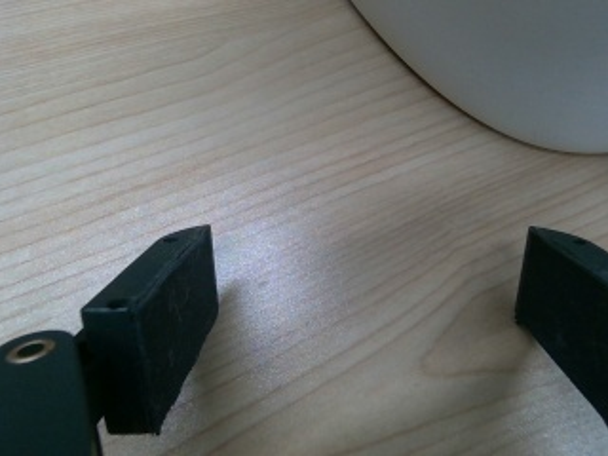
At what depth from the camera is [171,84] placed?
14.5 centimetres

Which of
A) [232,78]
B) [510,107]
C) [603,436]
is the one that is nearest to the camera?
[603,436]

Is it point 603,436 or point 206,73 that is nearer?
point 603,436

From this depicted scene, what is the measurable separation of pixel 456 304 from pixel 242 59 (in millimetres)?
112

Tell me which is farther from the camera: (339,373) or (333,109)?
(333,109)

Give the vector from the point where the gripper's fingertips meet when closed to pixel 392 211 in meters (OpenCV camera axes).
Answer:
(0.010, -0.012, 0.005)

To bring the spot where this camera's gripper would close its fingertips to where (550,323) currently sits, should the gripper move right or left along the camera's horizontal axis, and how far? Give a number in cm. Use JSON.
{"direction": "right", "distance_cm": 3.2}

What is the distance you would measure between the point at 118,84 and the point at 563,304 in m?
0.15

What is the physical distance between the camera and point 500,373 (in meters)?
0.10

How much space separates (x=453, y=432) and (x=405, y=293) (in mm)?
34

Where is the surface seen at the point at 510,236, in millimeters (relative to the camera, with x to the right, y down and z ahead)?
(58, 2, 113)

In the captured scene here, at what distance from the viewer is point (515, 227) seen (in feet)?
0.38

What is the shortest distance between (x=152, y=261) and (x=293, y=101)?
0.08m

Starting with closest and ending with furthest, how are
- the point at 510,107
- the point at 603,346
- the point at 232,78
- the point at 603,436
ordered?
the point at 603,346 < the point at 603,436 < the point at 510,107 < the point at 232,78

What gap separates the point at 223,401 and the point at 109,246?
0.05 m

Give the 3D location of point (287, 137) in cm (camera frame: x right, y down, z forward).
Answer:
(-0.5, -2.9, 13.2)

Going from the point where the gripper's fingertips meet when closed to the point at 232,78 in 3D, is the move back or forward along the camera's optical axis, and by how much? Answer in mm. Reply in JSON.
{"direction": "forward", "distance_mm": 33}

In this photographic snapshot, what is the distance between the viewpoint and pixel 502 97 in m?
0.12

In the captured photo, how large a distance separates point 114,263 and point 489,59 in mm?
117

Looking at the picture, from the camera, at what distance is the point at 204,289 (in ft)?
0.28

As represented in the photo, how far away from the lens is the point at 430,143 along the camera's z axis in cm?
13.0

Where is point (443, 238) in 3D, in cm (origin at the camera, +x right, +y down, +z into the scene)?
(3.9, 0.3, 11.4)

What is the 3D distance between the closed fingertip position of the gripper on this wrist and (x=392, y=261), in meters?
0.008

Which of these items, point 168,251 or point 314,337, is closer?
point 168,251

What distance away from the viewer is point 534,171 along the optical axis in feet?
0.41

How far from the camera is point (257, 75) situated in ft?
0.48

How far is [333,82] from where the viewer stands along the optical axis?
0.473 ft
